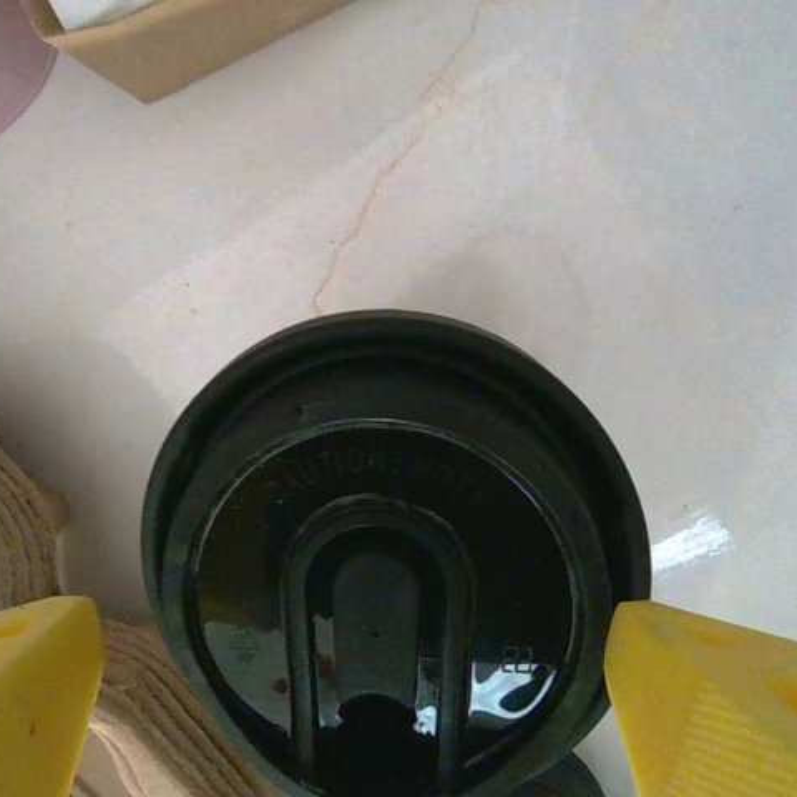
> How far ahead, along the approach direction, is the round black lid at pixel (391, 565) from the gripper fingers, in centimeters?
0.7 centimeters
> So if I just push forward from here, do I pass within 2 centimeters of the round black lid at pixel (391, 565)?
Yes
